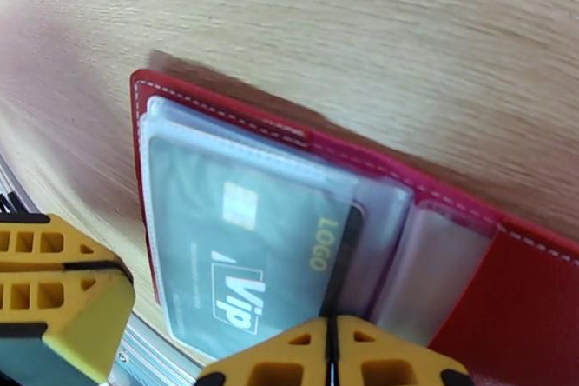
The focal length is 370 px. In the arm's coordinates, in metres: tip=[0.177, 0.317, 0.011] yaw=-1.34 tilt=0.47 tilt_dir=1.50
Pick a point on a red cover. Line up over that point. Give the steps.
Red cover: at (553, 320)
Spot straight below the gripper: (348, 314)
Offset right in the image: about 0.055 m
Offset up in the image: about 0.013 m
Image right, in the arm's axes = (cos(yaw), sin(yaw)) = (cos(-1.34), sin(-1.34)) = (0.229, -0.973)
Image up, in the arm's axes = (-sin(yaw), cos(yaw)) = (0.973, 0.229)
Move = offset right * image right + offset up * image up = 0.055 * (0.229, -0.973) + 0.013 * (0.973, 0.229) = (0.025, -0.051) m
Target = tip + move = (0.177, 0.317) + (0.025, -0.051) = (0.202, 0.266) m
Distance to move = sqrt(0.025^2 + (-0.051)^2) = 0.057 m
Lined up before moving (within 0.02 m)? 0.057 >= 0.02, so no
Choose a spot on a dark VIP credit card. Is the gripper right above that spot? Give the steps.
Dark VIP credit card: at (249, 240)
Spot straight below the gripper: (348, 314)
Offset right in the image: about -0.025 m
Offset up in the image: about 0.023 m
Image right, in the arm's axes = (cos(yaw), sin(yaw)) = (cos(-1.34), sin(-1.34)) = (0.229, -0.973)
Image up, in the arm's axes = (-sin(yaw), cos(yaw)) = (0.973, 0.229)
Move = offset right * image right + offset up * image up = -0.025 * (0.229, -0.973) + 0.023 * (0.973, 0.229) = (0.017, 0.030) m
Target = tip + move = (0.177, 0.317) + (0.017, 0.030) = (0.194, 0.347) m
Distance to move = sqrt(0.017^2 + 0.030^2) = 0.034 m
Lined up (within 0.02 m)? 0.034 >= 0.02, so no
